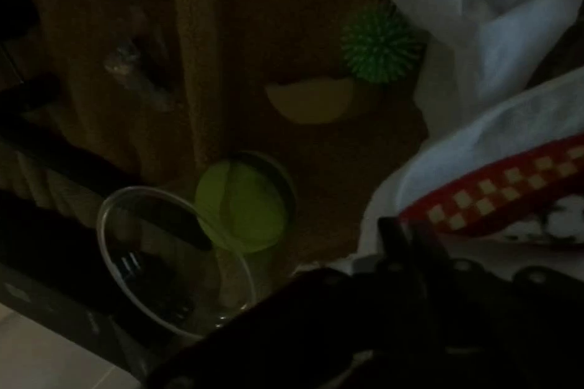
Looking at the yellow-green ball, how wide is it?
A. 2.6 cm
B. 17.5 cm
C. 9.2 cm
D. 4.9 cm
D.
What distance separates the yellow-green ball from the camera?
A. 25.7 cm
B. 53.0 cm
A.
